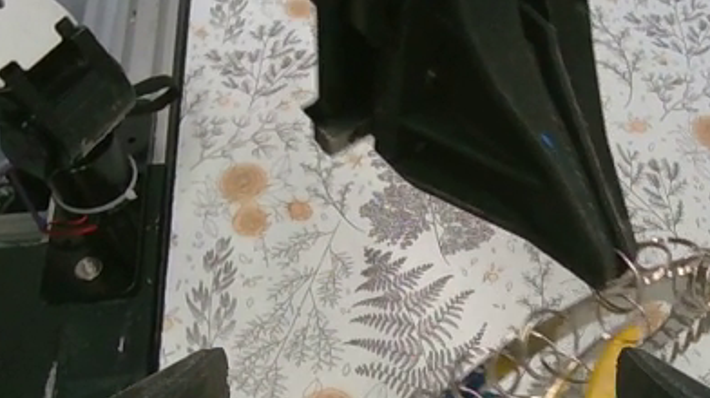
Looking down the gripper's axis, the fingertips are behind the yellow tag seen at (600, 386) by 4.1 cm.
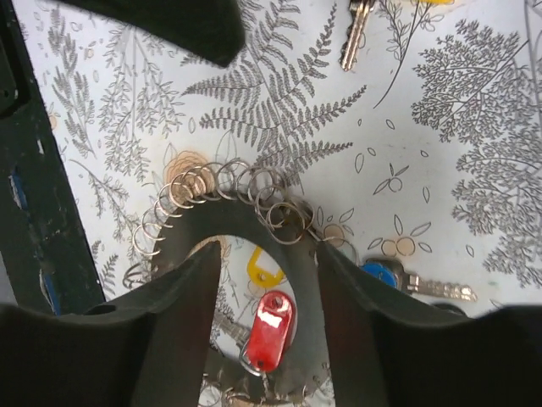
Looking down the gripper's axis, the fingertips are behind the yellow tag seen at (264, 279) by 1.5 cm.
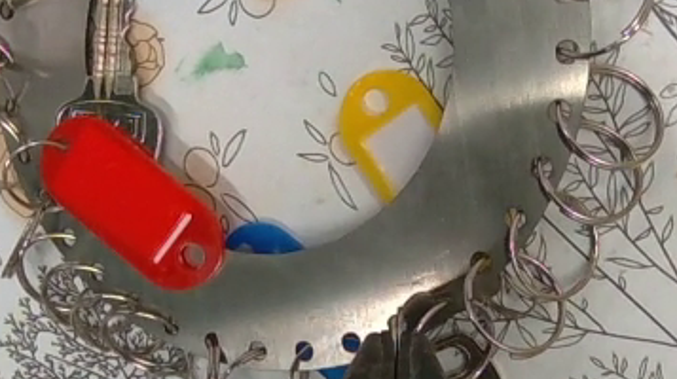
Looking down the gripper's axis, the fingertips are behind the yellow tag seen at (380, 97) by 5.0 cm.
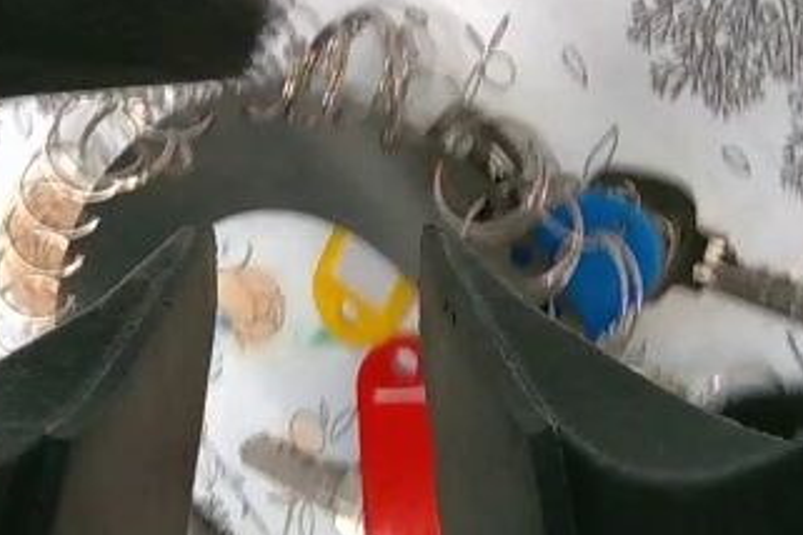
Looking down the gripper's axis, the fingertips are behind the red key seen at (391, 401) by 0.6 cm.
